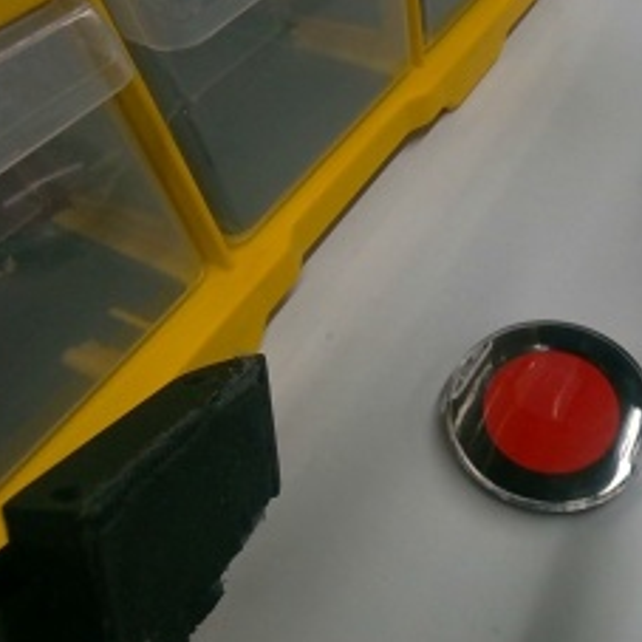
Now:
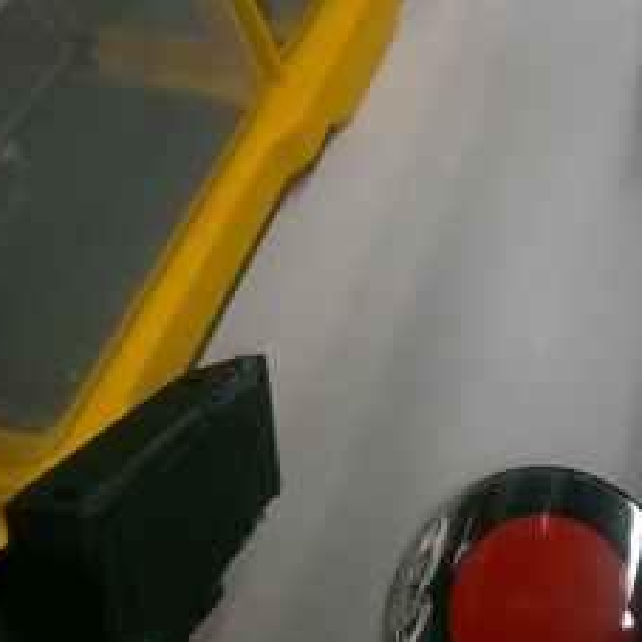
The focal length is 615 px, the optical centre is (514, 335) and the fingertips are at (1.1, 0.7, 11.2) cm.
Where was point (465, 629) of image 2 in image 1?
[498, 417]
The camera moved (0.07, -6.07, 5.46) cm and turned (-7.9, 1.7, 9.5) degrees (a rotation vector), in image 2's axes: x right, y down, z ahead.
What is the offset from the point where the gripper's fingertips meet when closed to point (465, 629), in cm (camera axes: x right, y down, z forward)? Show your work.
In image 1: (498, 417)
Lens distortion: small
Without the rotation = (498, 417) rotated by (7.9, -1.7, -9.5) degrees = (487, 335)
Disparity in y = 335 - 629 = -294 px
Pixels from centre = 335 - 335 = 0 px
Depth = (focal length * move down - pixels from centre * move ahead) / disparity = (615 * (-6.07) - 0 * 5.46) / (-294) = (-3733.05 - 0) / (-294) = -3733.05 / (-294) = 12.7 cm
Right of the camera = (x - centre x) * depth / focal length = (465 - 514) * 12.7 / 615 = -1.0 cm
Down from the camera = (y - centre y) * depth / focal length = (629 - 335) * 12.7 / 615 = 6.1 cm
Offset = (right, down, depth) - fingertips = (-1.0, 6.1, 12.7) - (1.1, 0.7, 11.2) = (-2.1, 5.4, 1.5) cm
Is that point where the fingertips would close? no
